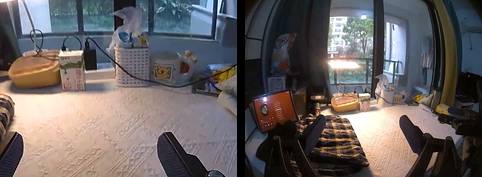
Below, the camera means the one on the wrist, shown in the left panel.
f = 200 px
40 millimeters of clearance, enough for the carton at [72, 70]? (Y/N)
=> N.
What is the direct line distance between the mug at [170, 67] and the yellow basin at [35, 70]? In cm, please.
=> Approximately 38.7 centimeters.
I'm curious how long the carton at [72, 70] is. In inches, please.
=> Estimated 4.5 inches.
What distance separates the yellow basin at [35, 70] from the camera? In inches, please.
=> Its depth is about 22.2 inches.
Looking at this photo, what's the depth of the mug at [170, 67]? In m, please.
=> It's 0.526 meters away.
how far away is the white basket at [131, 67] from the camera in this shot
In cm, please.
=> The camera is 54.3 centimeters from the white basket at [131, 67].
